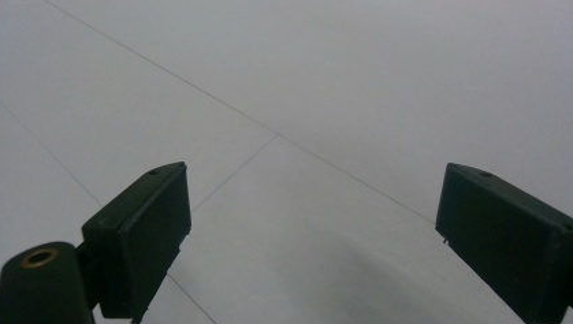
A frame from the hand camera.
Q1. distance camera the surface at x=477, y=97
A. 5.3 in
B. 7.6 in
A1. B.

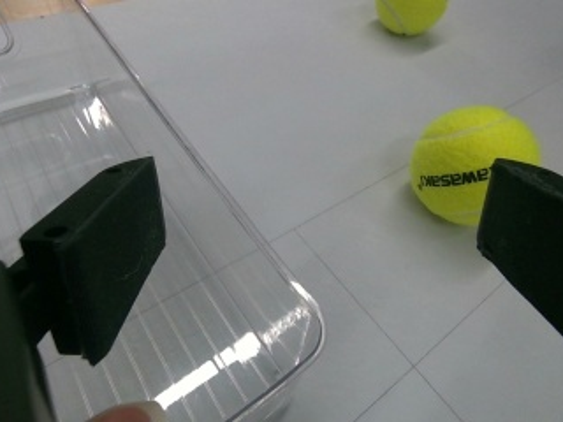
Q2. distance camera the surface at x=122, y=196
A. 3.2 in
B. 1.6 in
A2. A.

